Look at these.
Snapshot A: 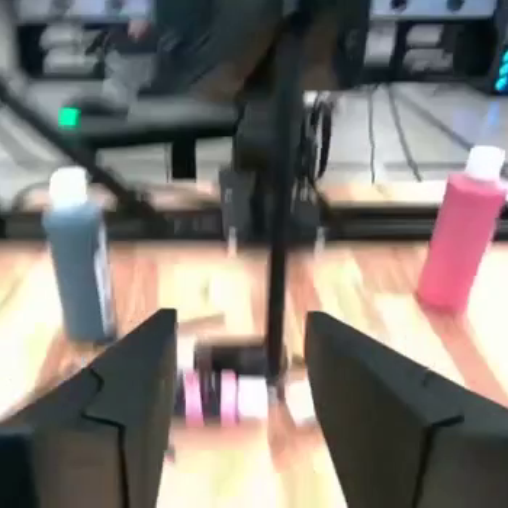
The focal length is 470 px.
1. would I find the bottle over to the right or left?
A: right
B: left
A
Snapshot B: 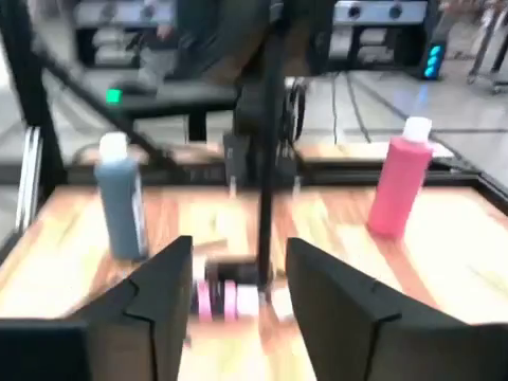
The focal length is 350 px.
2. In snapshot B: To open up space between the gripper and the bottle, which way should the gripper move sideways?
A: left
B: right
A
